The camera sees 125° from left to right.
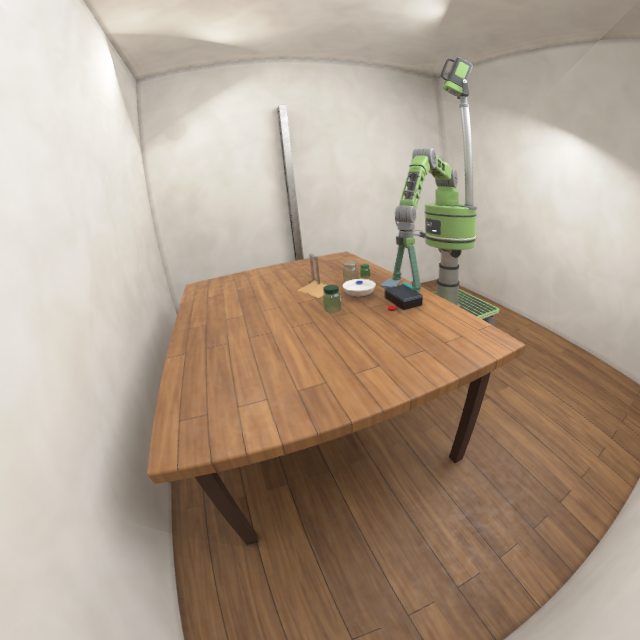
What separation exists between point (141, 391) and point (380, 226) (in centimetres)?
296.4

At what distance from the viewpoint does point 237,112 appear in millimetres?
2296

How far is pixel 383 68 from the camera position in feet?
8.148

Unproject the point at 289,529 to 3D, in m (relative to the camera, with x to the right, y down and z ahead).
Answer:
(-0.146, 1.001, 1.154)

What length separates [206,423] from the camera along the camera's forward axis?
32.09 inches

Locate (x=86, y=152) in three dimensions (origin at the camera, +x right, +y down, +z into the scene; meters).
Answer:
(-1.223, -0.877, 1.017)

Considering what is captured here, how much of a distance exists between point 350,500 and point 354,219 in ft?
9.137

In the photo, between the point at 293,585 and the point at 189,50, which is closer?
the point at 293,585

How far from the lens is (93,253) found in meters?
1.126

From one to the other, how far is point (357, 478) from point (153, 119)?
3352mm

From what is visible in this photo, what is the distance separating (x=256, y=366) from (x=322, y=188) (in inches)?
95.44

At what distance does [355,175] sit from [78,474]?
3339 millimetres

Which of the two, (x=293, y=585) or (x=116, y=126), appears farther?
(x=116, y=126)

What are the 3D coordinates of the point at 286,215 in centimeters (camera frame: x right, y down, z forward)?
(-34.7, -108.2, 290.4)

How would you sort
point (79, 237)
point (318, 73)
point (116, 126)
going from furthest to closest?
1. point (318, 73)
2. point (116, 126)
3. point (79, 237)

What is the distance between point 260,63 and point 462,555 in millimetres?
4015

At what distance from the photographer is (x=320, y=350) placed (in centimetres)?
113.5

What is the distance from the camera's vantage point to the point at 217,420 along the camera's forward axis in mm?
826

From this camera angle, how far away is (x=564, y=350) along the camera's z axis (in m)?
2.062

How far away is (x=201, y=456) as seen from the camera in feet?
2.291

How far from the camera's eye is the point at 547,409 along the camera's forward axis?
1543 mm

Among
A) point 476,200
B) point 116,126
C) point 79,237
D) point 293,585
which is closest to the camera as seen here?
point 293,585

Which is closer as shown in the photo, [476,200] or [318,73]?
[318,73]
